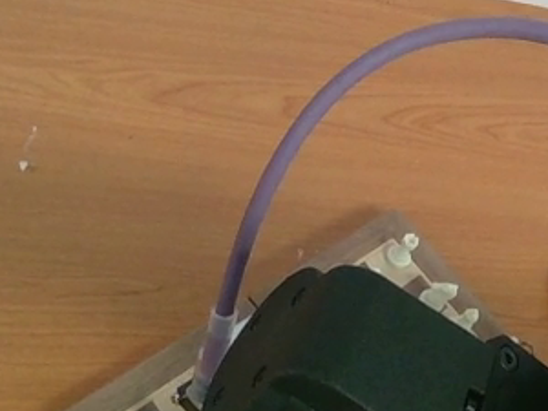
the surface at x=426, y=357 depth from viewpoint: 0.180 meters.
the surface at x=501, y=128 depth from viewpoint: 0.654 meters.
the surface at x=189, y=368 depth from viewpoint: 0.435 meters.
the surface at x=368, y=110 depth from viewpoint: 0.623 meters.
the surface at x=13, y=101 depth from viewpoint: 0.541 meters.
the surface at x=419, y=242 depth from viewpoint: 0.527 meters.
